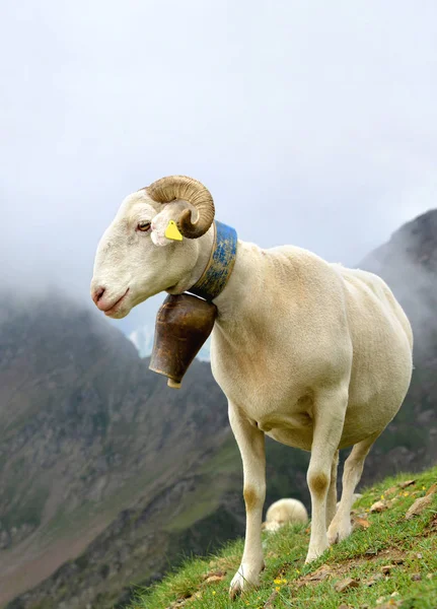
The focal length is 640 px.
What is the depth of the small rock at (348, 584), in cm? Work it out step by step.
Endpoints: (335, 589), (358, 580)
True span ≈ 19.4 cm
Span in pixels = √((358 − 335)² + (589 − 580)²) = 25 px
Distance = focal length × true span ÷ span in pixels = 640 × 19.4 ÷ 25 = 496.6 cm
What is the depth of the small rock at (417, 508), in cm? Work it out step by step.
Endpoints: (405, 518), (430, 494)
True span ≈ 38.0 cm
Span in pixels = √((430 − 405)² + (518 − 494)²) = 35 px
Distance = focal length × true span ÷ span in pixels = 640 × 38.0 ÷ 35 = 694.9 cm
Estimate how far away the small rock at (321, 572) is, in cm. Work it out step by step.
Endpoints: (309, 580), (331, 568)
True span ≈ 22.5 cm
Span in pixels = √((331 − 309)² + (580 − 568)²) = 25 px
Distance = focal length × true span ÷ span in pixels = 640 × 22.5 ÷ 25 = 576.0 cm
